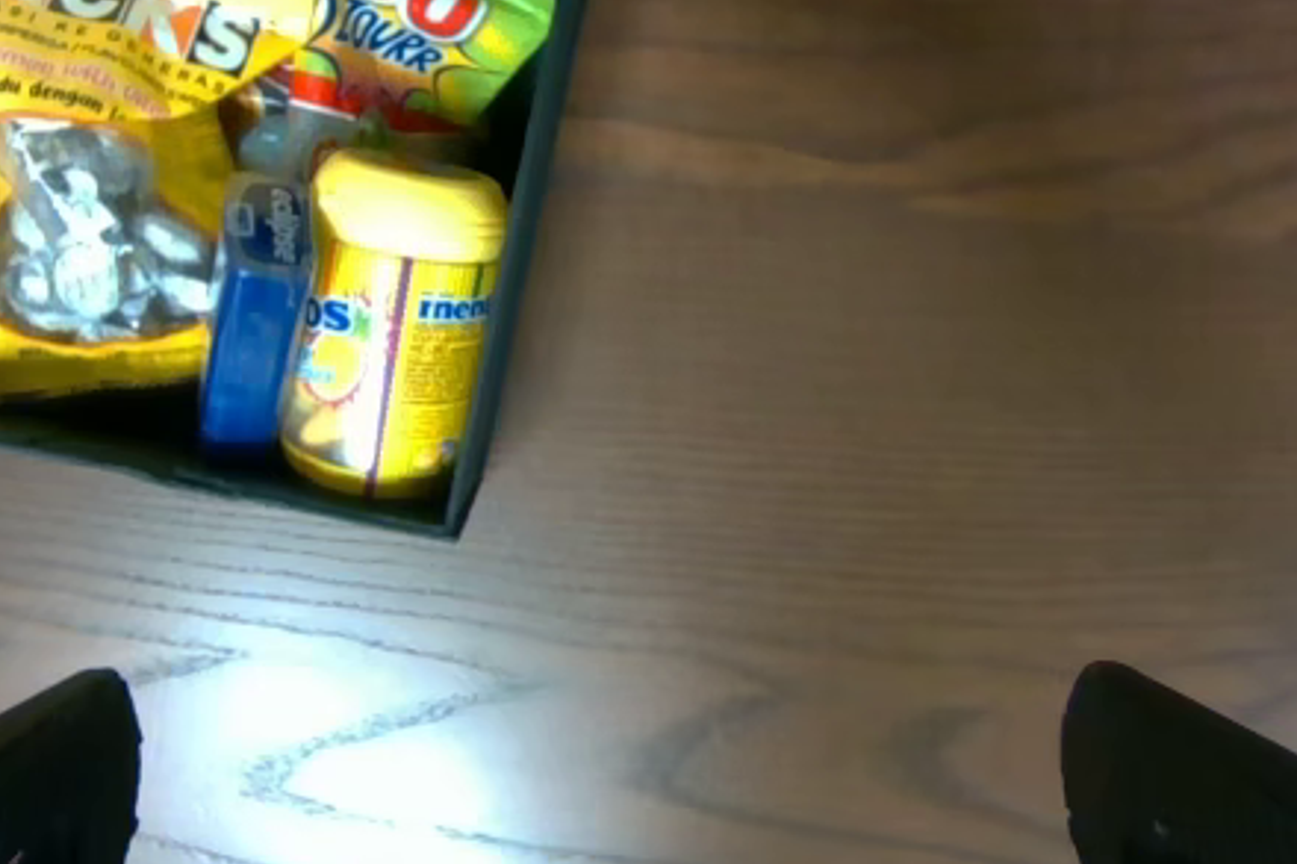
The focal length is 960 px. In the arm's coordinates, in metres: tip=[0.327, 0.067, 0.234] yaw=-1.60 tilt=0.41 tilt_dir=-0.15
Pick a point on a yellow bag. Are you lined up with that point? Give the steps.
Yellow bag: pixel (95, 16)
Spot straight below the gripper: (556, 471)
Error right in the image ≈ -0.124 m
Error up in the image ≈ 0.130 m
Image right, in the arm's axes = (cos(yaw), sin(yaw)) = (cos(-1.60), sin(-1.60)) = (-0.029, -1.000)
Image up, in the arm's axes = (-sin(yaw), cos(yaw)) = (1.000, -0.029)
Move = error right × image right + error up × image up = -0.124 × (-0.029, -1.000) + 0.130 × (1.000, -0.029) = (0.134, 0.120) m
Target = tip + move = (0.327, 0.067) + (0.134, 0.120) = (0.461, 0.187) m
Length of the move = √(0.134² + 0.120²) = 0.180 m
Lined up (within 0.02 m)? 0.180 ≥ 0.02, so no
